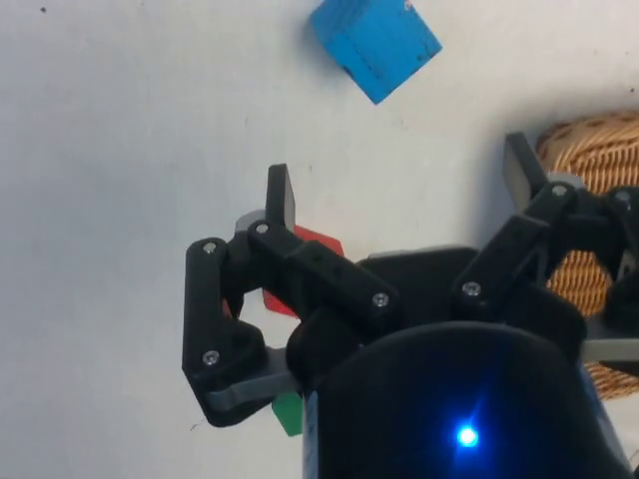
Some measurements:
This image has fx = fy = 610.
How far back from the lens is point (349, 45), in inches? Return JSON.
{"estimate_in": 13.0}
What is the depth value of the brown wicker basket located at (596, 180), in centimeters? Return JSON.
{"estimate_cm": 46.2}
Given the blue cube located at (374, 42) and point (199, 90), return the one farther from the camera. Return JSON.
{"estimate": "point (199, 90)"}
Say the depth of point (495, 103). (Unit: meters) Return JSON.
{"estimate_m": 0.424}
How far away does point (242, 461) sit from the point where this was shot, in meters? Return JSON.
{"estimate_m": 0.659}
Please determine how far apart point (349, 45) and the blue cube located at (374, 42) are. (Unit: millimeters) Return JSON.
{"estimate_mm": 14}
